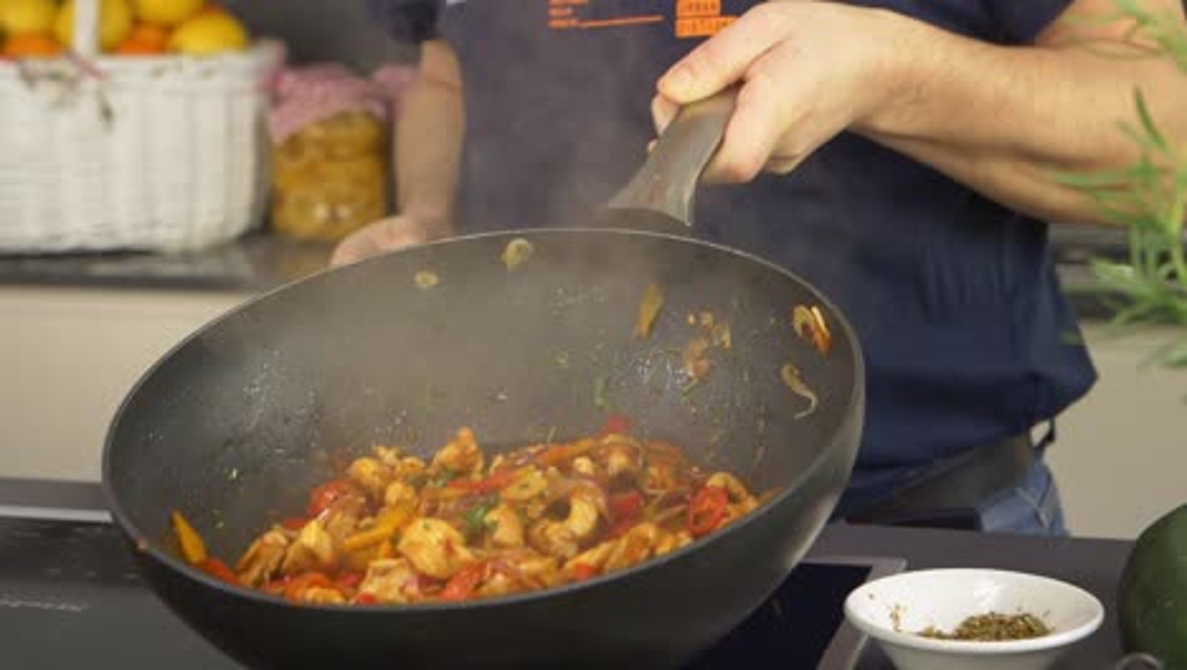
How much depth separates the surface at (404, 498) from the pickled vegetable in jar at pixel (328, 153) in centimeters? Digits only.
98
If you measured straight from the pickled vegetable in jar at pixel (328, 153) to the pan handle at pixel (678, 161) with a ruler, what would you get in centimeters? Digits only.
101
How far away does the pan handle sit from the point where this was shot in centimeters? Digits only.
133
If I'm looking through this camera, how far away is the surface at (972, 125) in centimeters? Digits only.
153
